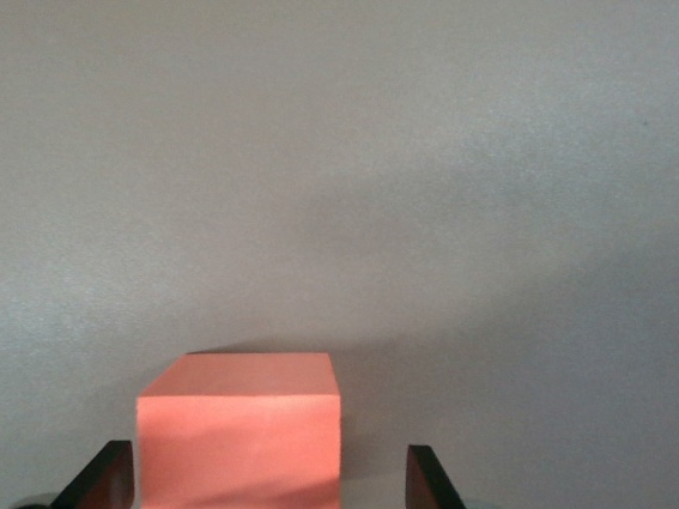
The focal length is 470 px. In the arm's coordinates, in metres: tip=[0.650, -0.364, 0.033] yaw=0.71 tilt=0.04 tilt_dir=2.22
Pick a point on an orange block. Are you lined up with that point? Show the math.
Orange block: at (240, 444)
Where the gripper would land: (270, 468)
Gap right in the image ≈ -0.008 m
Gap up in the image ≈ 0.017 m
Image right, in the arm's axes = (cos(yaw), sin(yaw)) = (cos(0.71), sin(0.71)) = (0.758, 0.652)
Image up, in the arm's axes = (-sin(yaw), cos(yaw)) = (-0.652, 0.758)
Move = gap right × image right + gap up × image up = -0.008 × (0.758, 0.652) + 0.017 × (-0.652, 0.758) = (-0.017, 0.008) m
Goal = tip + move = (0.650, -0.364) + (-0.017, 0.008) = (0.633, -0.356) m
Length of the move = √((-0.017)² + 0.008²) = 0.019 m
Lined up (within 0.02 m)? 0.019 < 0.02, so yes
